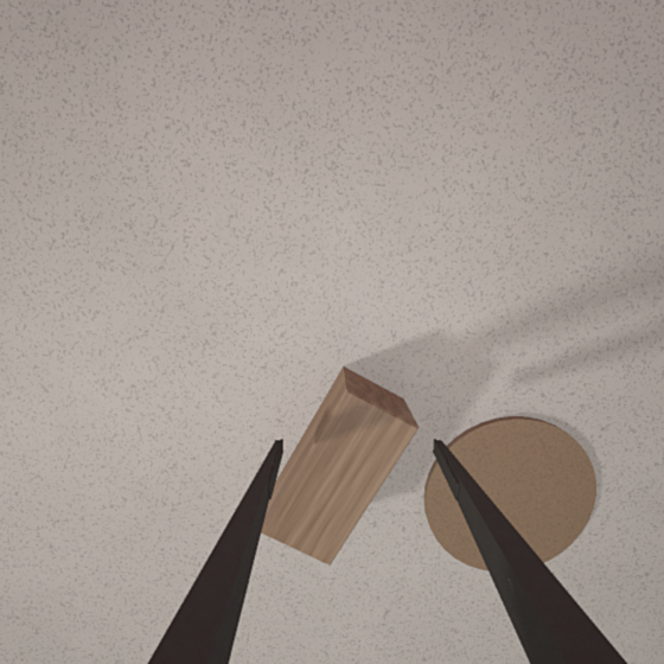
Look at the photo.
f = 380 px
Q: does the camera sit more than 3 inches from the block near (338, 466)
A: Yes
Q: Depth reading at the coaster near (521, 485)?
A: 8.4 inches
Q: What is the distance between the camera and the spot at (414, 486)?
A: 8.6 inches
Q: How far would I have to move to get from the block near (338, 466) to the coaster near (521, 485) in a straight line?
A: 4.5 inches
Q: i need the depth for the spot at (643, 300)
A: 7.8 inches
